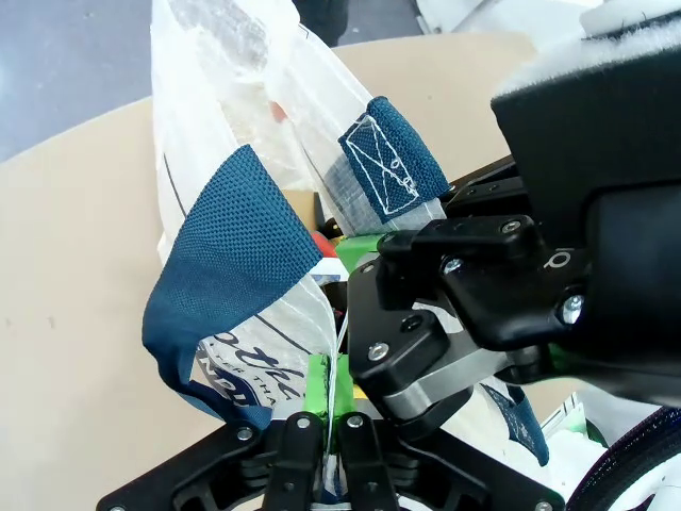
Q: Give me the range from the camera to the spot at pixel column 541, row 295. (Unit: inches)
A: The spot at pixel column 541, row 295 sits about 2.6 inches away.
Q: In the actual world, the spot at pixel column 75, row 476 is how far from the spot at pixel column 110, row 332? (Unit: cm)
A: roughly 17.6 centimetres
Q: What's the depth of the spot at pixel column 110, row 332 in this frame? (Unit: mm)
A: 342 millimetres or so.
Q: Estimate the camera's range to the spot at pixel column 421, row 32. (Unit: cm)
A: It's 167.9 centimetres away.
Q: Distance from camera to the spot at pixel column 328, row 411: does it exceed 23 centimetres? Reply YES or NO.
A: NO
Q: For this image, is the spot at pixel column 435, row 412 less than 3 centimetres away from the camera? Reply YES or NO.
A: NO
